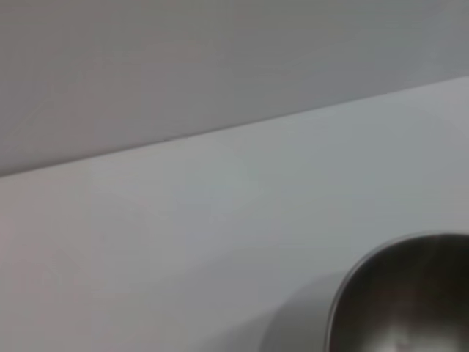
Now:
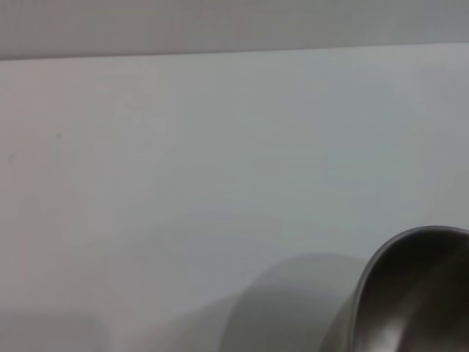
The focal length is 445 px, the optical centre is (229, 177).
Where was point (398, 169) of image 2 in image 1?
[464, 201]
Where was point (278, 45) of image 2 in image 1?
[325, 100]
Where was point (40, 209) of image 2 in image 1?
[133, 280]
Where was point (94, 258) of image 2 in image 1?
[182, 319]
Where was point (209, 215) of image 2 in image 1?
[279, 270]
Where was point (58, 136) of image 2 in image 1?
[141, 214]
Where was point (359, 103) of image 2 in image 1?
[414, 141]
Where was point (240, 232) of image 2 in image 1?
[311, 282]
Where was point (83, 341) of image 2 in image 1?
out of view
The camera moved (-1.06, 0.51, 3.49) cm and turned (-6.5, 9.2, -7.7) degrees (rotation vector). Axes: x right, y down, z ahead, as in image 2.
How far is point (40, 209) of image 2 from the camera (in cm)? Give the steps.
In image 1: (133, 280)
Lens distortion: small
With the camera's turn undone = (133, 280) rotated by (6.5, -9.2, 7.7) degrees = (47, 213)
Parallax in x = 47 − 40 = 7 px, too small to triangulate
Depth ≈ 29.5 cm
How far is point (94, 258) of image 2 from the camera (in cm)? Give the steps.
In image 1: (182, 319)
Lens distortion: small
With the camera's turn undone = (182, 319) rotated by (6.5, -9.2, 7.7) degrees = (95, 257)
Parallax in x = 95 − 94 = 1 px, too small to triangulate
Depth ≈ 28.4 cm
